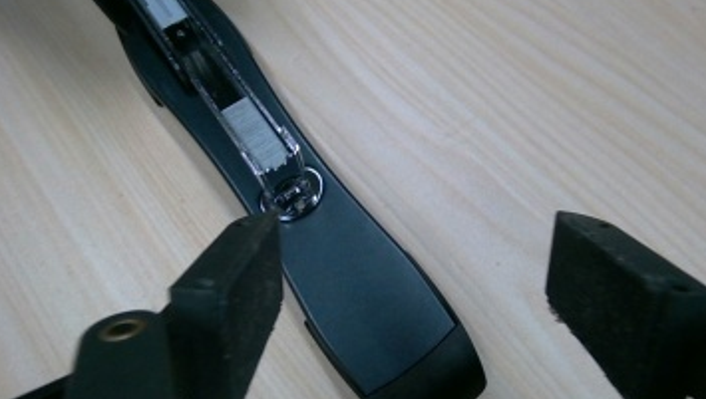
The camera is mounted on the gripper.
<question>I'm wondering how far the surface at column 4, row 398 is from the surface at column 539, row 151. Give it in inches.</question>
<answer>I get 9.8 inches.</answer>
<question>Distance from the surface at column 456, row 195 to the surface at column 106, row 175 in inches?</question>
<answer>About 6.4 inches.</answer>
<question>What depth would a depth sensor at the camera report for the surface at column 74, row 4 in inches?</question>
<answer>I'd estimate 9.8 inches.</answer>
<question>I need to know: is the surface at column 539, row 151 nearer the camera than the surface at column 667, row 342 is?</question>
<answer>No.</answer>
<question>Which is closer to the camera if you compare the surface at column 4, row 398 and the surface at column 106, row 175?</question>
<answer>Going with the surface at column 4, row 398.</answer>
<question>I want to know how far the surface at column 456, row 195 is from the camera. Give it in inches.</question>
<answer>Somewhere near 7.7 inches.</answer>
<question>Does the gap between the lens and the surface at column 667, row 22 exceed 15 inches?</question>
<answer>No.</answer>
